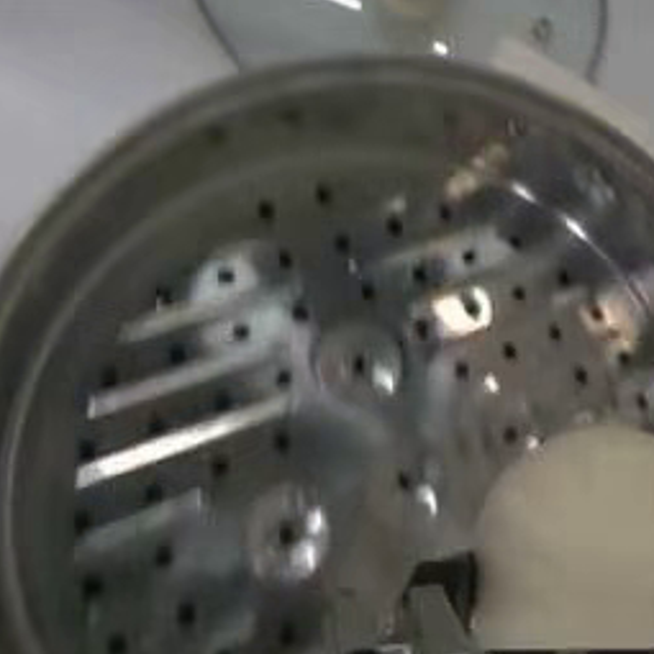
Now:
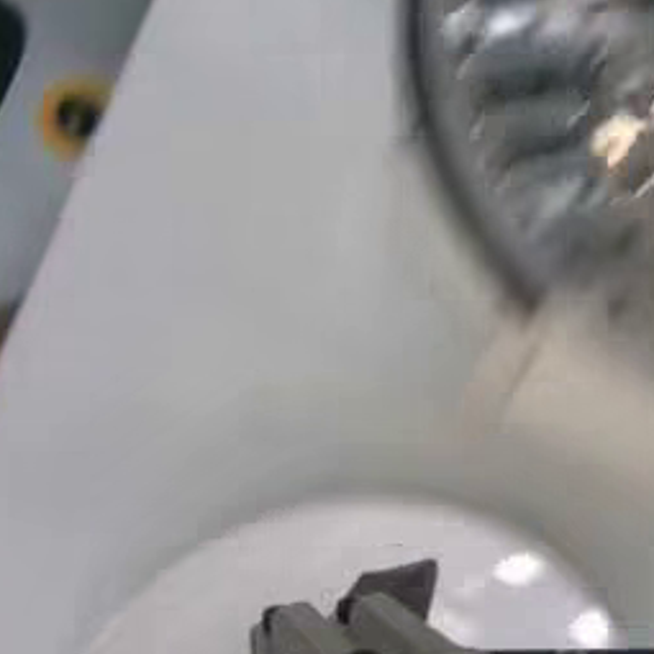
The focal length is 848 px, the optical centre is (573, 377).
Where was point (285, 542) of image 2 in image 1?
out of view
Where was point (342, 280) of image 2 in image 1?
out of view
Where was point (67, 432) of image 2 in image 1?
out of view
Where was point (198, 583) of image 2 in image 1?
out of view
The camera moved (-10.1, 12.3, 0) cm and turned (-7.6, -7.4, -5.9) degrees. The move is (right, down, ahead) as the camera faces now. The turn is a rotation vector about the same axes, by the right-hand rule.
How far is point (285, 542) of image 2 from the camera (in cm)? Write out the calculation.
Match in image 1: out of view, so can't triangulate
Depth by eye ≈ 41.9 cm
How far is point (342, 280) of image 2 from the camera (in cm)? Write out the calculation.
Match in image 1: out of view, so can't triangulate
Depth by eye ≈ 45.4 cm
